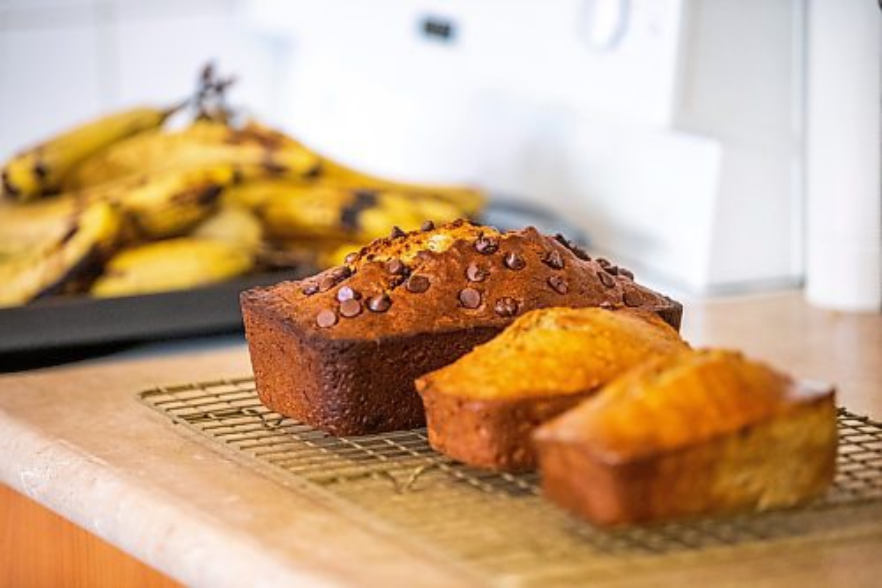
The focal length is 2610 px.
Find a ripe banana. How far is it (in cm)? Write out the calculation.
Pixel: (194, 154)
Endpoints: (71, 173), (313, 154)
Apparent span = sqrt((313 - 71)**2 + (173 - 154)**2) = 243 px
Physical span ~ 16.0 cm
Distance from the camera = focal length * physical span / apparent span = 2610 * 16.0 / 243 = 171.9 cm
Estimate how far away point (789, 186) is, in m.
1.637
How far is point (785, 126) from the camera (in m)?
1.622
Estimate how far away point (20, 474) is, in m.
1.298
